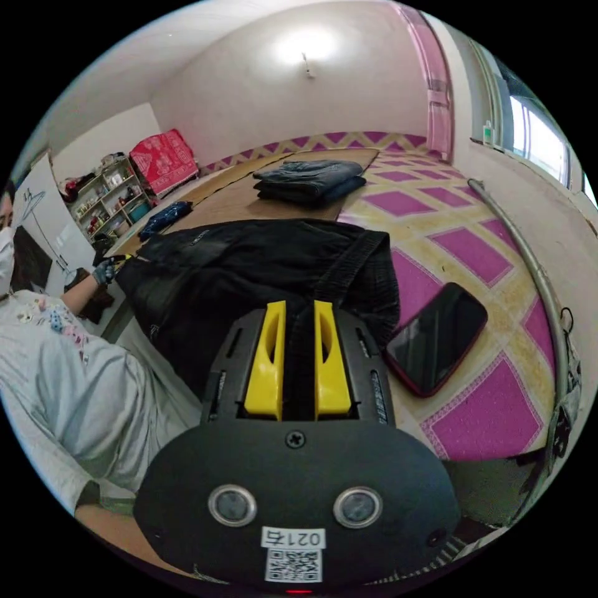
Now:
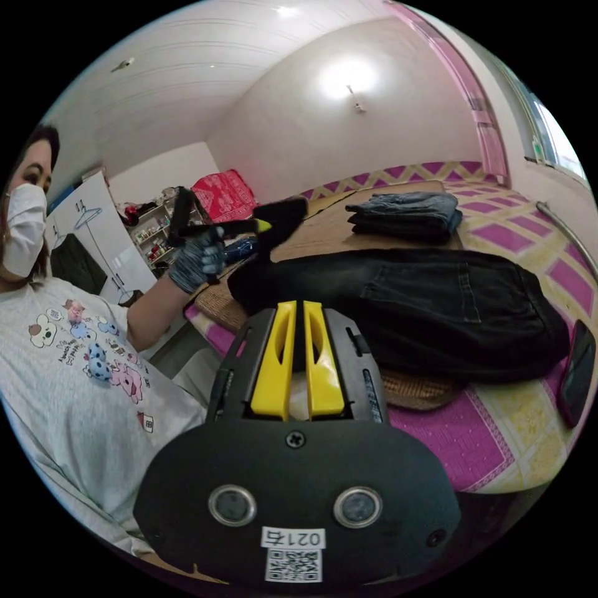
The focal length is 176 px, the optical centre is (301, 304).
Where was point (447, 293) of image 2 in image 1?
[289, 248]
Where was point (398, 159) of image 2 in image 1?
[341, 126]
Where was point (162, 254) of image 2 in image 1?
[100, 226]
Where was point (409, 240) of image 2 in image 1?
[295, 205]
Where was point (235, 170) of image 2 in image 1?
[177, 130]
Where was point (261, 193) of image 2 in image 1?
[201, 153]
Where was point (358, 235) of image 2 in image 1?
[262, 200]
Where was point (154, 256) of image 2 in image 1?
[93, 229]
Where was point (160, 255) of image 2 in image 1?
[99, 227]
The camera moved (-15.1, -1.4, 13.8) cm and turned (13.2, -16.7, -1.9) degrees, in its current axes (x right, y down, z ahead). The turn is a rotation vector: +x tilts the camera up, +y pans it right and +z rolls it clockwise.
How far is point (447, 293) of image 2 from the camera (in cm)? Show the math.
In image 1: (289, 248)
Lens distortion: too large to triangulate
Depth by eye ≈ 22.6 cm
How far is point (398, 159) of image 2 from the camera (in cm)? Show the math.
In image 1: (341, 126)
Lens distortion: too large to triangulate
Depth by eye ≈ 127.8 cm
